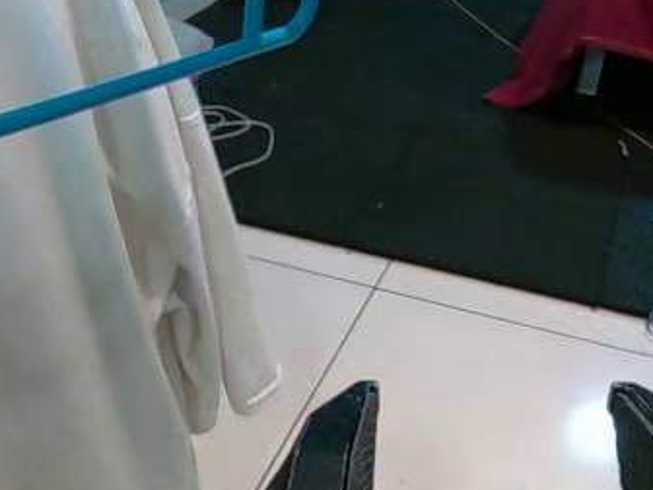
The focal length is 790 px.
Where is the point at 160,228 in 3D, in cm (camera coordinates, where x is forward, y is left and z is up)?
(46.2, 9.3, 0.9)

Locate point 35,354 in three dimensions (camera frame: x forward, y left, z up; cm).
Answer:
(41.8, 14.8, -5.7)

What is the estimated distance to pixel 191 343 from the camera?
1.680 ft

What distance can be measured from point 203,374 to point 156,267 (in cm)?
9.1

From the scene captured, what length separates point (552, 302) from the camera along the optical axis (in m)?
1.174

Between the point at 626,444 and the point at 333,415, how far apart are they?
37 millimetres

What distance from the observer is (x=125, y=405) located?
0.479 metres

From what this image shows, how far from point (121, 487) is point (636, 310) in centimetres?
89.2

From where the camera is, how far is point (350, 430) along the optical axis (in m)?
0.088

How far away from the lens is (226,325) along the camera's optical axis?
0.518 m

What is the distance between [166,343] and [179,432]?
0.205 ft

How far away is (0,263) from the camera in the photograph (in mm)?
386

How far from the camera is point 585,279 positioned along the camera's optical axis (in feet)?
3.961

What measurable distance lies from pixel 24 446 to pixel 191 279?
0.423 ft

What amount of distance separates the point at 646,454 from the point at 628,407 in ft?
0.039

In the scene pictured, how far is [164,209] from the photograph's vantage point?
45.4cm

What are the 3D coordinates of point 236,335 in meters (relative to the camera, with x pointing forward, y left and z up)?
(0.525, 0.058, -0.060)

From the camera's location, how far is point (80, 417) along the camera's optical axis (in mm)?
454
